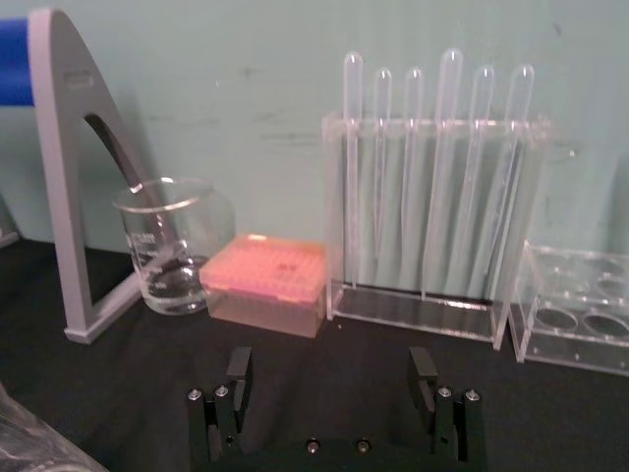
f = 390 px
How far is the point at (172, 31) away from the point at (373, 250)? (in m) 0.288 m.
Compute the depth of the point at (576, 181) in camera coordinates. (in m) 0.319 m.
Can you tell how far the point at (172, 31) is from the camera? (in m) 0.365 m.
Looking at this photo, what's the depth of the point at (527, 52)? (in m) 0.289 m.
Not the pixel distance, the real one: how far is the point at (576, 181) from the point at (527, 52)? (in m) 0.113 m.
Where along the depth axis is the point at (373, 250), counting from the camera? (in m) 0.397 m.
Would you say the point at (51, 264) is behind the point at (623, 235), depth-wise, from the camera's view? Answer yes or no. Yes.
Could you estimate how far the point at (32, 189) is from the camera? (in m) 0.521 m.
